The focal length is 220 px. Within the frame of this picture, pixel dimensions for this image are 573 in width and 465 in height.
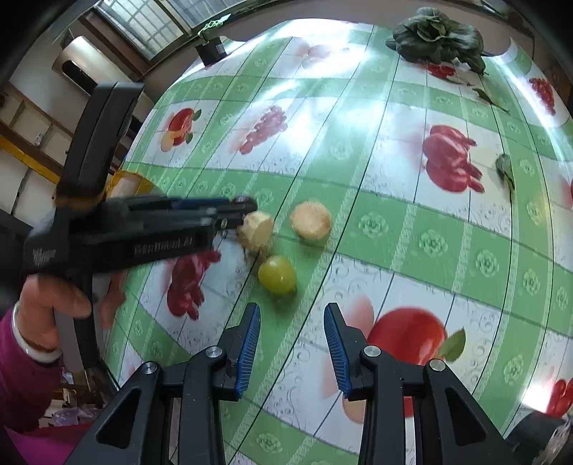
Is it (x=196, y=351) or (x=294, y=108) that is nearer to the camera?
(x=196, y=351)

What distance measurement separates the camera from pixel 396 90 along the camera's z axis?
19.2 centimetres

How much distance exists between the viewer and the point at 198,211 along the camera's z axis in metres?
0.137

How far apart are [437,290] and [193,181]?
0.960ft

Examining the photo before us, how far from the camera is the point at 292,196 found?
0.631 ft

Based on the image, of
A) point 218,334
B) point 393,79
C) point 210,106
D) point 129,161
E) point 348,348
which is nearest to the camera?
point 348,348

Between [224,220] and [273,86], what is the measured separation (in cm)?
26.7

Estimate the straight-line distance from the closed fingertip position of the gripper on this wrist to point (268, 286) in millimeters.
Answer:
33

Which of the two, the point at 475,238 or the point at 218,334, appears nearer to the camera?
the point at 475,238

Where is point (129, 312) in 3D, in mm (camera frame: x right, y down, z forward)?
(-217, 80, 236)

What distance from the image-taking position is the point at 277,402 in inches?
5.52

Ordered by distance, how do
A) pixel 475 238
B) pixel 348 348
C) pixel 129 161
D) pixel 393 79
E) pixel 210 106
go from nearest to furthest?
pixel 348 348, pixel 475 238, pixel 393 79, pixel 210 106, pixel 129 161

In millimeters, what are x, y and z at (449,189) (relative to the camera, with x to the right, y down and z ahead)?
(133, -53, 141)

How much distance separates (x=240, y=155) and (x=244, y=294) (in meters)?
0.164

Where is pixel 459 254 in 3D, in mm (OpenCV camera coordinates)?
(125, 1, 126)

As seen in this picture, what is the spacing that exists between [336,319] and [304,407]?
8.8 centimetres

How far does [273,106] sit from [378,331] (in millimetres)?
296

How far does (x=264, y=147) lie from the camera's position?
0.752 ft

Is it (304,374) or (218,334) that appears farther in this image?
(218,334)

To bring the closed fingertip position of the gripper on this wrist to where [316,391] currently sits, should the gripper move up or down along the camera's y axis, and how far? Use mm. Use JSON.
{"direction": "down", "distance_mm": 62}

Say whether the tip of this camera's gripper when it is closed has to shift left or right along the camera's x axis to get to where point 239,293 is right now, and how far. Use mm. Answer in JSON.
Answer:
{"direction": "left", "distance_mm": 43}

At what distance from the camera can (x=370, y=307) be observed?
0.465 feet

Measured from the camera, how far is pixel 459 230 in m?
0.130

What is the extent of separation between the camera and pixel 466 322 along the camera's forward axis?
0.110 metres

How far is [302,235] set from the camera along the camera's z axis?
16.3cm

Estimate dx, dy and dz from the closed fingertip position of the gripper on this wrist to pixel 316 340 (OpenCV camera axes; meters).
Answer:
(0.018, 0.025, 0.019)

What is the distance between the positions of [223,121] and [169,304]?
0.273 metres
